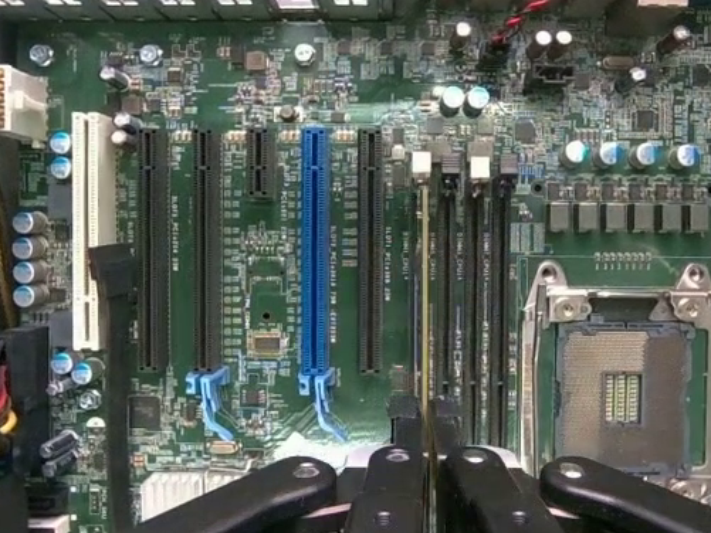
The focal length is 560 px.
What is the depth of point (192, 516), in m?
0.084
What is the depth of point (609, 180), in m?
0.211
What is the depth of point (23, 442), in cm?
19.8
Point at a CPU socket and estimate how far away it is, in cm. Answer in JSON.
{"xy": [626, 384], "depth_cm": 21.2}
